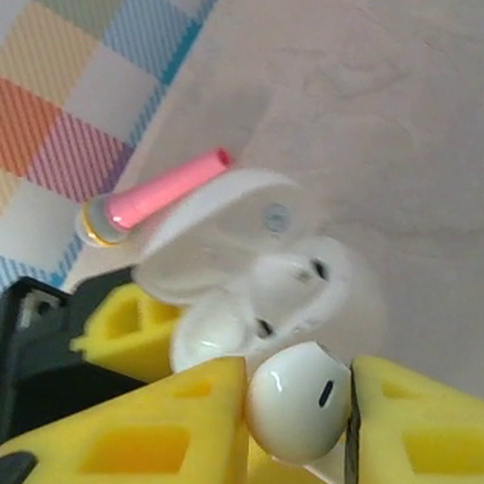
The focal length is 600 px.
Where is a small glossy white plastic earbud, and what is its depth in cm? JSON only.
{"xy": [296, 391], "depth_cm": 8.0}
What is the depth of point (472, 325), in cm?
32.4
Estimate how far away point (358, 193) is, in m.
0.421
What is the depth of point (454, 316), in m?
0.334
